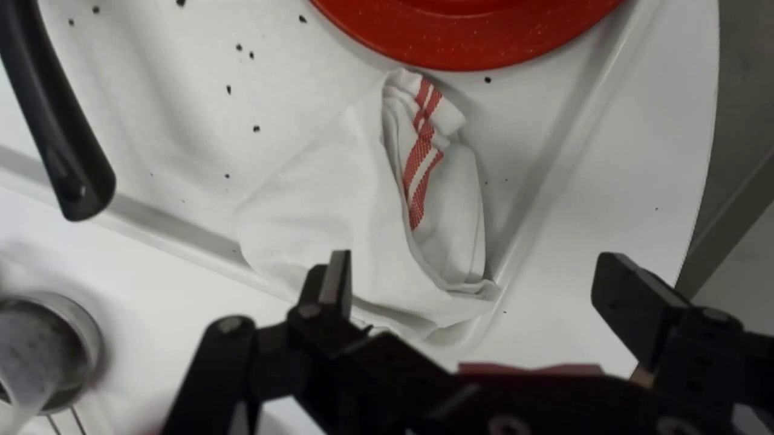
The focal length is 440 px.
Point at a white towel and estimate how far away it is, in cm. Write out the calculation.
Position in the image: (375, 195)
Opposite edges: (313, 141), (471, 318)
Size in pixels = √((471 - 313)² + (318 - 141)²) = 237 px
True size ≈ 16.1 cm
Depth = focal length · true size / size in pixels = 440 · 16.1 / 237 = 29.9 cm
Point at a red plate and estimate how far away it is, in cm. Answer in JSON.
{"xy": [458, 35], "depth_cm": 28.0}
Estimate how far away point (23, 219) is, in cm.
33.0
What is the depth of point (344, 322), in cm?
11.0
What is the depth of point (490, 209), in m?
0.320
